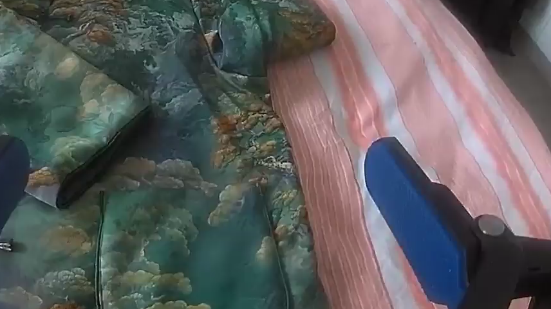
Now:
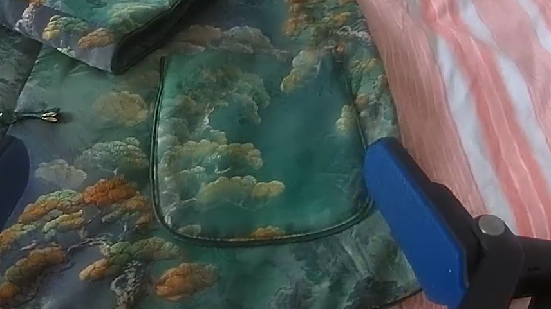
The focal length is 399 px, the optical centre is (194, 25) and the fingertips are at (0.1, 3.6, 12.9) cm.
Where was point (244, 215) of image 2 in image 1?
out of view
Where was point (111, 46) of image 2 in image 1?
[56, 186]
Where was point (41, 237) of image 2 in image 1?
out of view
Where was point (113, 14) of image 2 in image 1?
[56, 152]
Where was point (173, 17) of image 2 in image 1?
[110, 150]
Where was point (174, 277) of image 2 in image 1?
out of view
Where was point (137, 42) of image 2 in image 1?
[79, 178]
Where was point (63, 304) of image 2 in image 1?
out of view
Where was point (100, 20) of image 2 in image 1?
[44, 158]
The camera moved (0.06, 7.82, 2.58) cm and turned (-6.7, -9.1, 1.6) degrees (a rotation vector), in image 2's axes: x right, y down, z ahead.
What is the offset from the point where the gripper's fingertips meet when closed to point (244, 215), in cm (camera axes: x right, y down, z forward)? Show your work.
Match in image 1: out of view, so can't triangulate
Depth ≈ 21.6 cm
Right of the camera ≈ 3.0 cm
Down from the camera ≈ 11.3 cm
Offset = (right, down, depth) - fingertips = (3.0, 11.3, 21.6) - (0.1, 3.6, 12.9) = (2.9, 7.7, 8.7) cm
Between the fingers? no
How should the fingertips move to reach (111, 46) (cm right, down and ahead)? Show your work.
Match in image 1: (56, 186)
Lens distortion: too large to triangulate
Depth ≈ 27.9 cm
Right of the camera = (x - centre x) * depth / focal length = (111 - 194) * 27.9 / 399 = -5.8 cm
Down from the camera = (y - centre y) * depth / focal length = (46 - 25) * 27.9 / 399 = 1.5 cm
Offset = (right, down, depth) - fingertips = (-5.8, 1.5, 27.9) - (0.1, 3.6, 12.9) = (-5.9, -2.1, 15.0) cm
Between the fingers? no
